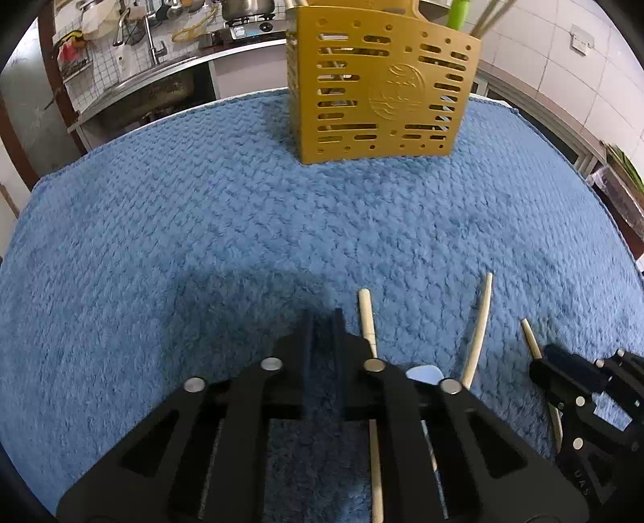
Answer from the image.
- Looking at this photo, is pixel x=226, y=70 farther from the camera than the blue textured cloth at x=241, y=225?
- yes
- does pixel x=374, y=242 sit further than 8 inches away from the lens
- no
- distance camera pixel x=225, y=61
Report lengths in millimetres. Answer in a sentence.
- Pixel x=225, y=61 sits 678 millimetres from the camera.
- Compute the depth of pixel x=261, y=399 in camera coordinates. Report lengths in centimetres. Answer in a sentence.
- Pixel x=261, y=399 lies at roughly 6.1 centimetres from the camera.
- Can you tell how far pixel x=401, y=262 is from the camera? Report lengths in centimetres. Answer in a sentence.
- Pixel x=401, y=262 is at a depth of 14.6 centimetres.
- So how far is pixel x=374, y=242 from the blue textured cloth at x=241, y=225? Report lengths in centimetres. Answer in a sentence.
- Measured point to point, pixel x=374, y=242 and the blue textured cloth at x=241, y=225 are 8.8 centimetres apart.
